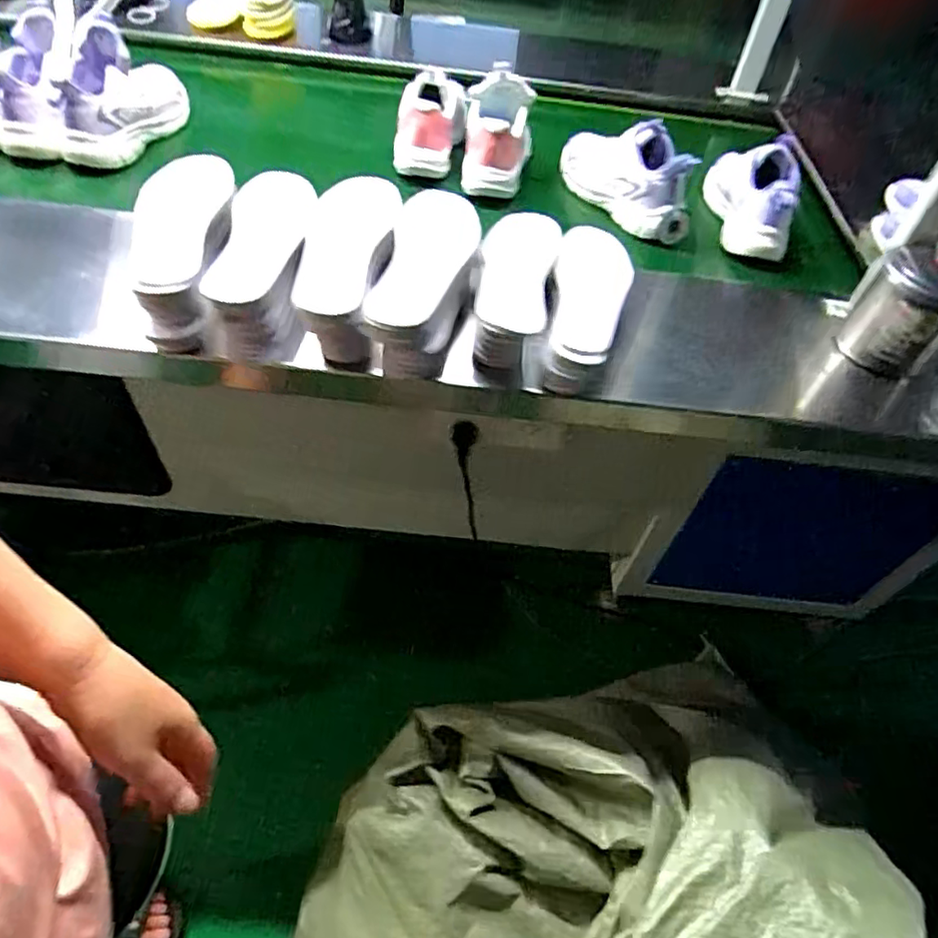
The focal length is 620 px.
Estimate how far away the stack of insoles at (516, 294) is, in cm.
63.8
